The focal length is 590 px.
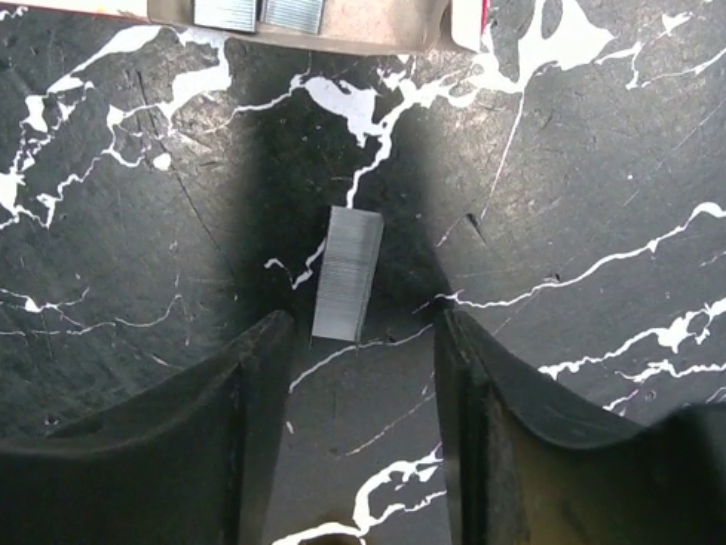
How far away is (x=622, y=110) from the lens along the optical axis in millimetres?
135

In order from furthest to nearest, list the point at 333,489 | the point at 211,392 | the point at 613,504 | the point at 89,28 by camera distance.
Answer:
1. the point at 333,489
2. the point at 89,28
3. the point at 211,392
4. the point at 613,504

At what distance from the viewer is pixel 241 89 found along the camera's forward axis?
131 mm

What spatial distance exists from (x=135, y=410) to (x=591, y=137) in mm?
115

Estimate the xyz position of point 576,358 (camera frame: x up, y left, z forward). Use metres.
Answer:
(-0.024, -0.060, 0.162)

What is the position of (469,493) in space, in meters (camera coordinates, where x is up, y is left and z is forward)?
(-0.037, -0.018, 0.099)

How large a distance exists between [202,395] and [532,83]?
0.324ft

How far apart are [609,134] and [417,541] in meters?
0.135

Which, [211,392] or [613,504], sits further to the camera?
[211,392]

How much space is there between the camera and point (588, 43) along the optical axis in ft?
0.424

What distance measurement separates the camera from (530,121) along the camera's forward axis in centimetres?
13.6

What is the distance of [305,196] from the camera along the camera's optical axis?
0.464 ft

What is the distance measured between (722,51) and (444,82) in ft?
0.218

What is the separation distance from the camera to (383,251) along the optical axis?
0.148 m

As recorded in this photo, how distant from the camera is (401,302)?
0.503 feet

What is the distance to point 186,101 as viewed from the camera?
132 millimetres

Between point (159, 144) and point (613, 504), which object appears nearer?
point (613, 504)

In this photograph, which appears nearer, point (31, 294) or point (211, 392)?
point (211, 392)

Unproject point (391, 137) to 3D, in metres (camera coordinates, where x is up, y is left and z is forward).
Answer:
(0.032, -0.007, 0.136)

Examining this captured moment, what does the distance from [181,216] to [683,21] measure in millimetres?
126

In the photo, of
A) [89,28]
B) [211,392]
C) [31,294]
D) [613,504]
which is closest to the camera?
[613,504]

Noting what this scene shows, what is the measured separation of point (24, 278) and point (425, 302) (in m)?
0.100

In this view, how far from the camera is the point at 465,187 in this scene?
0.142 meters
